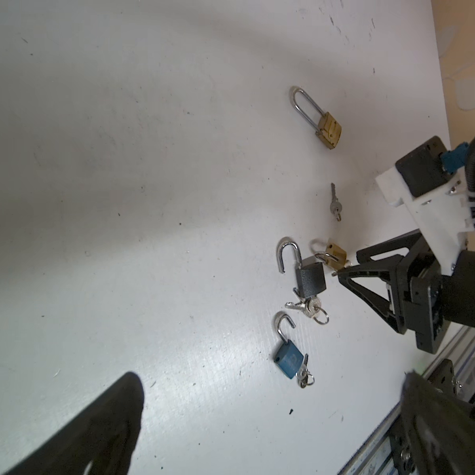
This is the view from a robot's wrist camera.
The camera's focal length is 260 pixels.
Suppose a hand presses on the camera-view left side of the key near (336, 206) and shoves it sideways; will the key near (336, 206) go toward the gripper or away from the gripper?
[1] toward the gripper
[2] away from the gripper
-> [2] away from the gripper
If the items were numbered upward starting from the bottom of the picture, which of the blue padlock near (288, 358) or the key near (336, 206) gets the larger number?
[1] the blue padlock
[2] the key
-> [2] the key
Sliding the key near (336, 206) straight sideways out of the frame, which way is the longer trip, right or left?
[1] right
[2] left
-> [2] left
